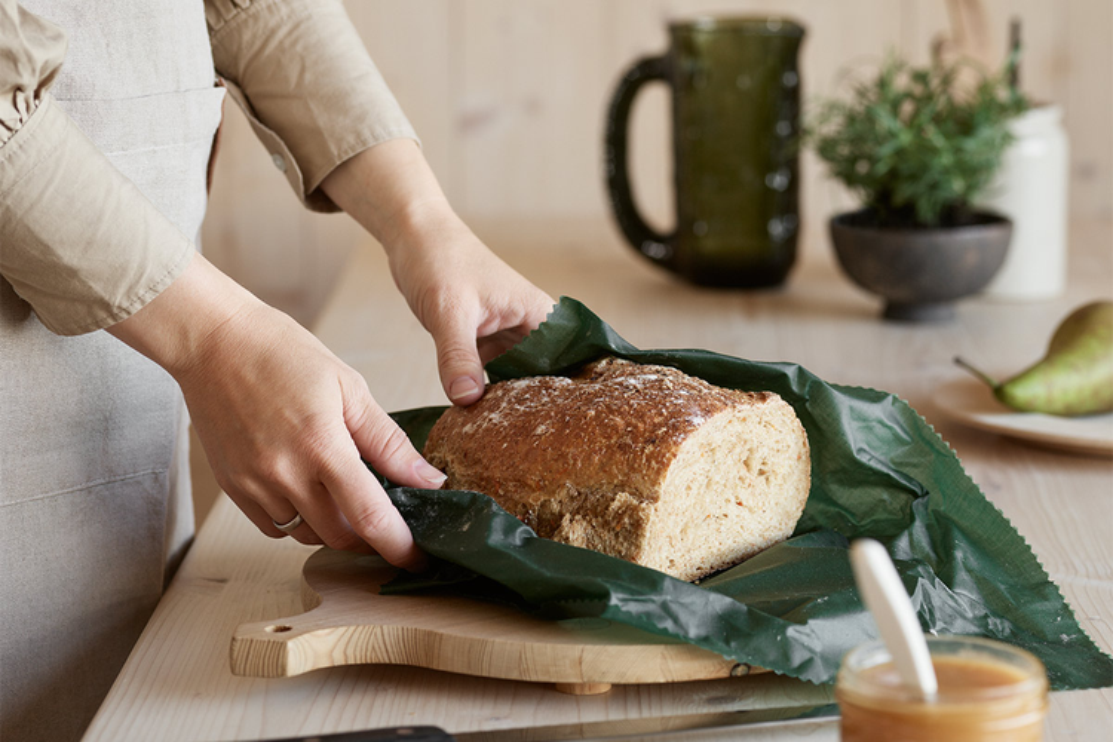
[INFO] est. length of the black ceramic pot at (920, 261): 0.1 meters
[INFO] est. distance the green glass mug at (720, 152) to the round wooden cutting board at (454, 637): 0.7 meters
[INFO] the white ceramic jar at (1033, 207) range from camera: 1.4 meters
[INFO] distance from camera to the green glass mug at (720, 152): 1.4 meters
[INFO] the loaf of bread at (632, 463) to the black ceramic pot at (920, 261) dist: 0.5 meters
